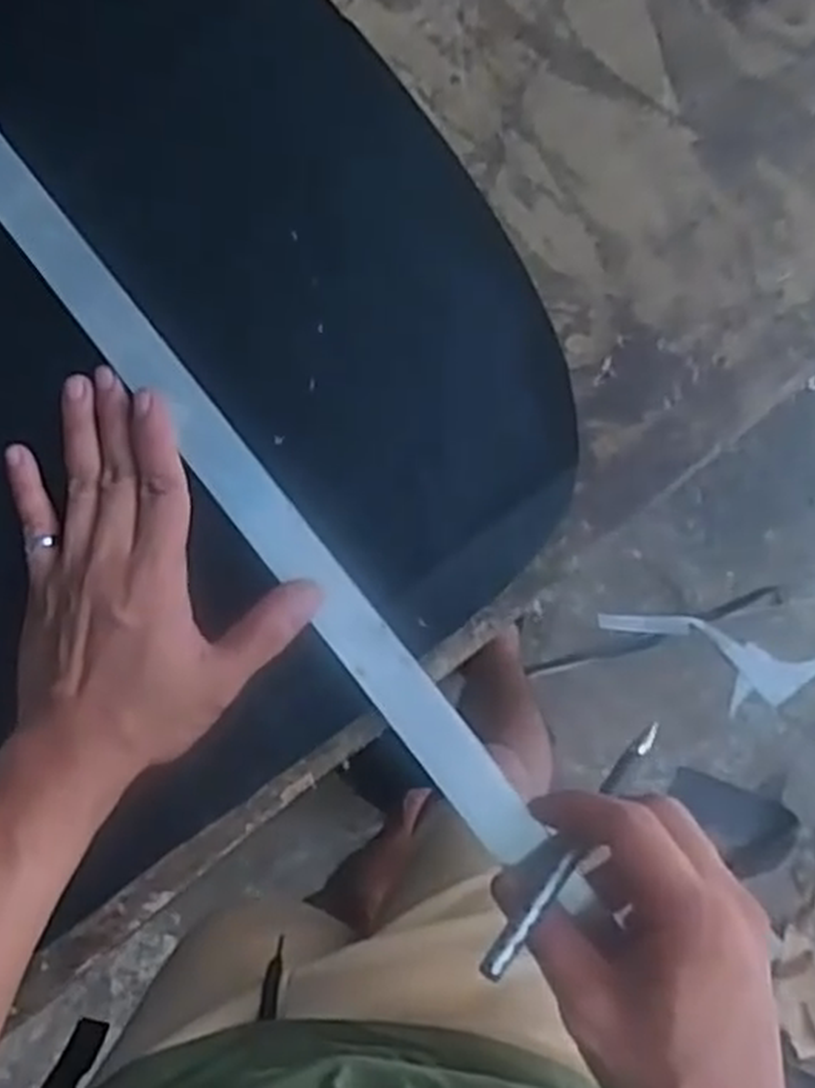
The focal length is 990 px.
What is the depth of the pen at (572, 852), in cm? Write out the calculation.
Edge pixels: (658, 724), (487, 977)
Physical size parallel to the image plane ~ 12.9 cm
Size in the image = sqrt((658 - 487)**2 + (977 - 724)**2) = 305 px
Depth = focal length * physical size / size in the image = 990 * 12.9 / 305 = 41.9 cm
